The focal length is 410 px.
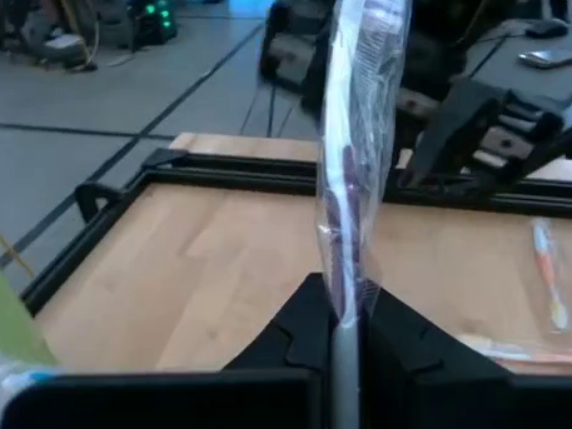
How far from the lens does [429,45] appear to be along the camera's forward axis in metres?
0.235

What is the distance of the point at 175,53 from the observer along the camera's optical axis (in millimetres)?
4265

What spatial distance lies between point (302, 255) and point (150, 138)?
2440 millimetres

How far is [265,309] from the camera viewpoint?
0.444 metres

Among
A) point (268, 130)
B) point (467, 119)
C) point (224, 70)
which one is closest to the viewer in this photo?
point (467, 119)

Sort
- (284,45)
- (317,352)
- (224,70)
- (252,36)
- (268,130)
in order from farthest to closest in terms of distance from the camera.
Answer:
(252,36), (224,70), (268,130), (284,45), (317,352)

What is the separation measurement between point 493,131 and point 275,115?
9.149ft

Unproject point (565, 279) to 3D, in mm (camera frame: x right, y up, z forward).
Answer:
(327, -76, 460)

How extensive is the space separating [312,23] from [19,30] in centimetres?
483.1

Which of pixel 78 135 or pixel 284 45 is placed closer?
pixel 284 45

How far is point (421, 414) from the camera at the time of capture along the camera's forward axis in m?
0.055

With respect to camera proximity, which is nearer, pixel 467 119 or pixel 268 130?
pixel 467 119

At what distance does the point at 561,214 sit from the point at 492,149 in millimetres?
403

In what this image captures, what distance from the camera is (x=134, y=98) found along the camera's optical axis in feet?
10.790

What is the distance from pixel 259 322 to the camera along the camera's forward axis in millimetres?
430

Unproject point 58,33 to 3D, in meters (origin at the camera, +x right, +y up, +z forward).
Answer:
(-2.244, 1.790, 4.045)

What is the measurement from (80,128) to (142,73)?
46.57 inches

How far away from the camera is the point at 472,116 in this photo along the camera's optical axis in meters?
0.211

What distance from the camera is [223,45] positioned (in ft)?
14.433

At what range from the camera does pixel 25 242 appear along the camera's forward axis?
1.913m

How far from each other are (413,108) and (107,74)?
4.148m

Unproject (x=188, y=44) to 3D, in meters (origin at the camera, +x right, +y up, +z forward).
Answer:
(-1.073, 1.877, 4.501)

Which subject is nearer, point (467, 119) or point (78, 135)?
point (467, 119)
